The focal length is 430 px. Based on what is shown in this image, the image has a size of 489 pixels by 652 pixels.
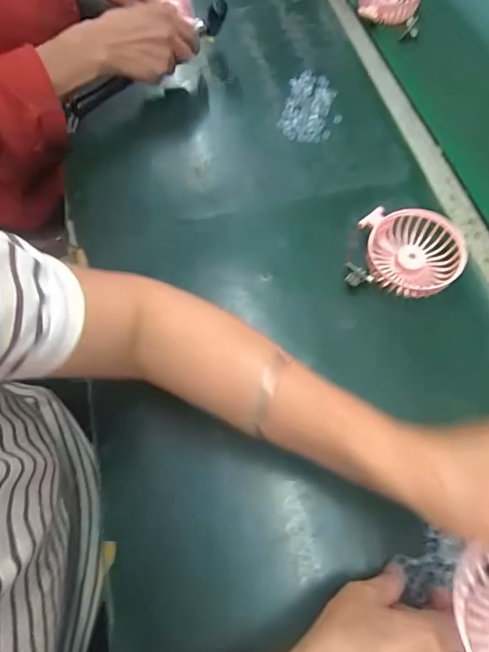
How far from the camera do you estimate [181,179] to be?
1.694ft

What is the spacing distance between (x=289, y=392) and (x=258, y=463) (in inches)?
5.05

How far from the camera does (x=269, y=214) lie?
18.99 inches

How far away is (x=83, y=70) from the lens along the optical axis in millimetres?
487

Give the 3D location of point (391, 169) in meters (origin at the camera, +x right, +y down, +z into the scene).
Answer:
(0.170, -0.182, 0.497)

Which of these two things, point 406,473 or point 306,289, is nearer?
point 406,473

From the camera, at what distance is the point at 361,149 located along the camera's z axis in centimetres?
51.3

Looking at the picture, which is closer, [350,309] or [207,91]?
[350,309]

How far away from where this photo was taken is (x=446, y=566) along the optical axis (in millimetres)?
321

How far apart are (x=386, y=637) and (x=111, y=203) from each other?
47.3 centimetres

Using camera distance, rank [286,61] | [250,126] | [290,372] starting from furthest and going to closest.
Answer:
1. [286,61]
2. [250,126]
3. [290,372]

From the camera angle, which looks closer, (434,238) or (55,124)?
(434,238)

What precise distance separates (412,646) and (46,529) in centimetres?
23.4

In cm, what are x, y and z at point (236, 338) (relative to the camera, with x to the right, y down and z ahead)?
(-0.6, 0.8, 29.3)

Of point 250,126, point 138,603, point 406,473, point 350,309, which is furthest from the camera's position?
point 250,126

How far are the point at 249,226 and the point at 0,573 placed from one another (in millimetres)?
374

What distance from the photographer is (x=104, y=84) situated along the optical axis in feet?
1.694

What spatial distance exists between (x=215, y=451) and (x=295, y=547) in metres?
0.101

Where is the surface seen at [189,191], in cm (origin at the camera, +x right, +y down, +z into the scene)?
(-6.5, -15.9, 50.7)

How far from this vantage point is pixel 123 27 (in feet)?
1.614

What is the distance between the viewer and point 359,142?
1.698 feet

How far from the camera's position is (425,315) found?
403 mm

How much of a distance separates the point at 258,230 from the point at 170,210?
10.8 centimetres
